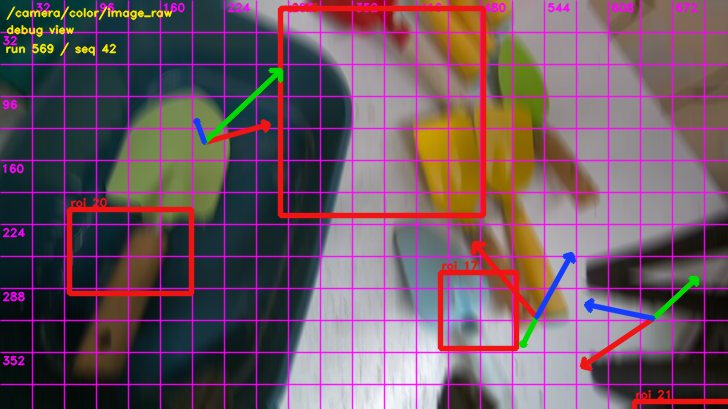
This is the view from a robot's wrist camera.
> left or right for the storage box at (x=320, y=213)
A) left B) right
A
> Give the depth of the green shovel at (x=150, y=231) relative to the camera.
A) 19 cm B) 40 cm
A
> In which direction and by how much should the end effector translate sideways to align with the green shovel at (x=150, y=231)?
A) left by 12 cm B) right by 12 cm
A
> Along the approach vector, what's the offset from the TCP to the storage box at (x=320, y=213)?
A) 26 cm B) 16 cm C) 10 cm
C
